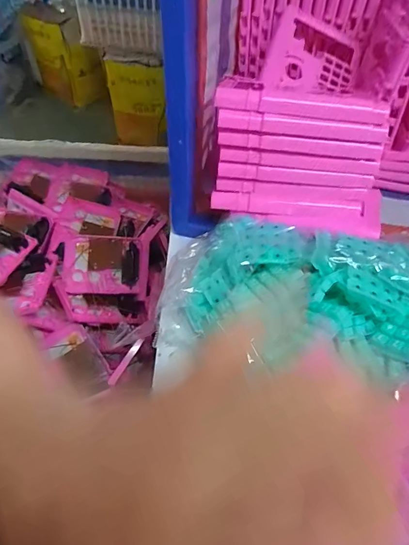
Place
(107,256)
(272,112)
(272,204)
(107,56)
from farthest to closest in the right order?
(107,56) → (107,256) → (272,204) → (272,112)

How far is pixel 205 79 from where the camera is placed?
1.248ft

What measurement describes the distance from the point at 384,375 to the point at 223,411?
0.232 meters

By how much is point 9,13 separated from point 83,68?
0.425 meters

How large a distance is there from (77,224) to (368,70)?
0.651 m

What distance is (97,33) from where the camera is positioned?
4.339 feet

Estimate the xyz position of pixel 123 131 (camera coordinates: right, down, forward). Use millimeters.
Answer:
(-374, -653, 1660)

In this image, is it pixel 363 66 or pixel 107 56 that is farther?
pixel 107 56

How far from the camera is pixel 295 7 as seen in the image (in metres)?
0.490

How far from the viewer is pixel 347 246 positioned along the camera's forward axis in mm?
338

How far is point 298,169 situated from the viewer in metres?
0.375

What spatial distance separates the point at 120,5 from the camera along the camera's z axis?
4.027 ft

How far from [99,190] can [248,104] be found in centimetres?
71.1

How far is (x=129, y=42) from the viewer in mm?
1339

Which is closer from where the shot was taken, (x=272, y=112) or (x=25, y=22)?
(x=272, y=112)

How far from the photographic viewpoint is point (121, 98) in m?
1.547

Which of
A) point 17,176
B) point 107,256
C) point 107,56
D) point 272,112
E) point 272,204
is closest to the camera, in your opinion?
point 272,112

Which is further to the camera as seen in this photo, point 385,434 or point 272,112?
point 272,112

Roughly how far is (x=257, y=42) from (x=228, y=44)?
3.04 inches

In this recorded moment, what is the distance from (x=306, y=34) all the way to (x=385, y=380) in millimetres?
473

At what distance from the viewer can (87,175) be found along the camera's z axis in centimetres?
104.6

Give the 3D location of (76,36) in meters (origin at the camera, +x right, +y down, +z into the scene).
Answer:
(-0.580, -1.071, 1.620)

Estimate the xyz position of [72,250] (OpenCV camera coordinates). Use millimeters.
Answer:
(-288, -48, 783)
